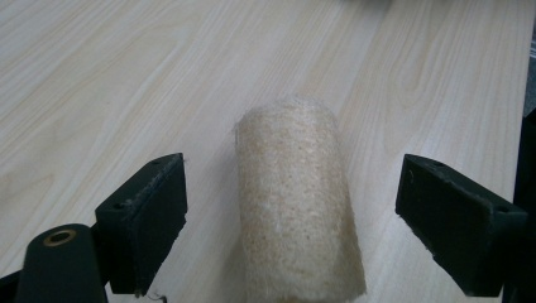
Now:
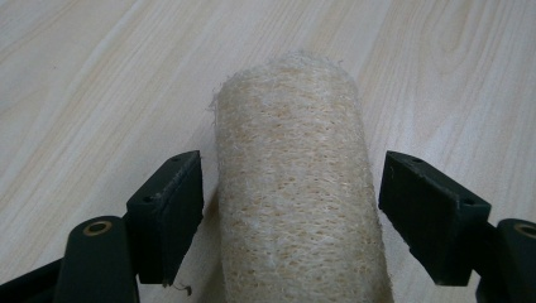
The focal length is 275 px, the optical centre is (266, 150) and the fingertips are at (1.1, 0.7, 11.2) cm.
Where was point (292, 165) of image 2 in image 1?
[290, 168]
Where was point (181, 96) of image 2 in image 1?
[205, 124]
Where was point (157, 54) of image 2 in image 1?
[186, 93]
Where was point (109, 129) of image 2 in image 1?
[150, 149]
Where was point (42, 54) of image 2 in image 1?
[99, 92]
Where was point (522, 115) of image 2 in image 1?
[466, 139]
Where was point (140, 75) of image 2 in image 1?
[174, 108]
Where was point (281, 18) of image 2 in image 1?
[281, 65]
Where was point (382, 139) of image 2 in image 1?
[360, 155]
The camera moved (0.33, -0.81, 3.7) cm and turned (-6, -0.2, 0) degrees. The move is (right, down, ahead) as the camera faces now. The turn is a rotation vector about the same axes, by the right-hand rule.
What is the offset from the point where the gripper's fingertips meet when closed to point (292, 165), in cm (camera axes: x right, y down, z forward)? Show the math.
In image 1: (290, 168)
Lens distortion: small
With the camera's turn undone = (290, 168) rotated by (6, 0.2, 0) degrees = (291, 139)
Disparity in y = 139 - 165 = -26 px
Pixels from centre = 139 - 150 = -11 px
Depth = (focal length · move down - pixels from centre · move ahead) / disparity = (275 · (-0.81) - (-11) · 3.7) / (-26) = (-222.75 - (-40.7)) / (-26) = -182.05 / (-26) = 7.0 cm
Right of the camera = (x - centre x) · depth / focal length = (292 - 266) · 7.0 / 275 = 0.7 cm
Down from the camera = (y - centre y) · depth / focal length = (165 - 150) · 7.0 / 275 = 0.4 cm
From the fingertips = (right, down, depth) - fingertips = (0.7, 0.4, 7.0) - (1.1, 0.7, 11.2) = (-0.4, -0.3, -4.2) cm
Is that point where the fingertips would close? maybe
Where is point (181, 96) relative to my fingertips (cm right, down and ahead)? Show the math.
In image 1: (205, 124)
Lens distortion: small
With the camera's turn undone = (205, 124) rotated by (6, 0.2, 0) degrees = (205, 95)
Disparity in x = 205 - 181 = 24 px
Pixels from centre = 205 - 266 = -61 px
Depth = (focal length · move right - pixels from centre · move ahead) / disparity = (275 · 0.33 - (-61) · 3.7) / 24 = (90.75 - (-225.7)) / 24 = 316.45 / 24 = 13.2 cm
Right of the camera = (x - centre x) · depth / focal length = (181 - 266) · 13.2 / 275 = -4.1 cm
Down from the camera = (y - centre y) · depth / focal length = (96 - 150) · 13.2 / 275 = -2.6 cm
From the fingertips = (right, down, depth) - fingertips = (-4.1, -2.6, 13.2) - (1.1, 0.7, 11.2) = (-5.2, -3.3, 2.0) cm
Is that point where the fingertips would close? no
